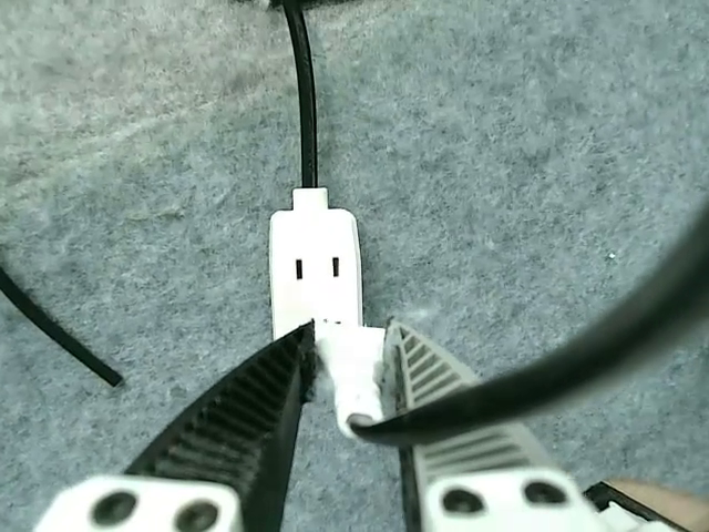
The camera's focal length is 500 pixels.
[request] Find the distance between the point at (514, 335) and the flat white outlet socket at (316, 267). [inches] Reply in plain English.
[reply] About 3.4 inches.
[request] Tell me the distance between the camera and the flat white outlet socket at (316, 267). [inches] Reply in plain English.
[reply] Somewhere near 6.5 inches.
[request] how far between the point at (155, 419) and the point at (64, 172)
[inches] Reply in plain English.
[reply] Close to 3.6 inches.
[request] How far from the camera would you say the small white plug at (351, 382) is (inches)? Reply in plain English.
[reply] Depth: 4.6 inches.
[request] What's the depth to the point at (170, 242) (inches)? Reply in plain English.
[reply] Estimated at 6.9 inches.
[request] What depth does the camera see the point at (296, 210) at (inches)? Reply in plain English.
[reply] It's 6.6 inches away.
